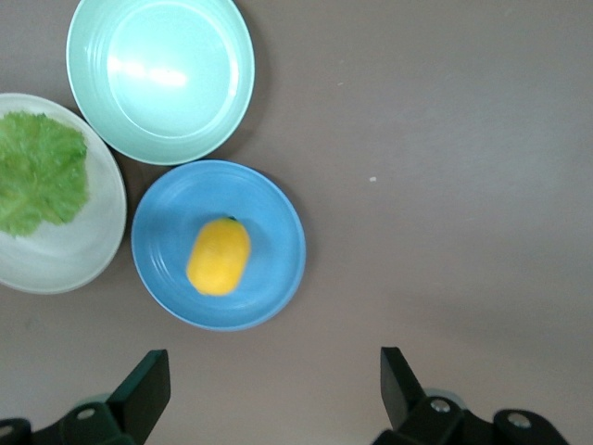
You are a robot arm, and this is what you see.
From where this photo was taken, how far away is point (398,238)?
Estimated at 40.9 cm.
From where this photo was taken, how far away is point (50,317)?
Estimated at 46.4 cm.
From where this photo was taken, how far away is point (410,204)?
Estimated at 39.9 cm.
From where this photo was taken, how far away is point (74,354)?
Estimated at 47.3 cm.
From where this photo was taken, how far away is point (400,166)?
Estimated at 39.1 cm.
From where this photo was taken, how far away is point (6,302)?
Estimated at 46.5 cm.
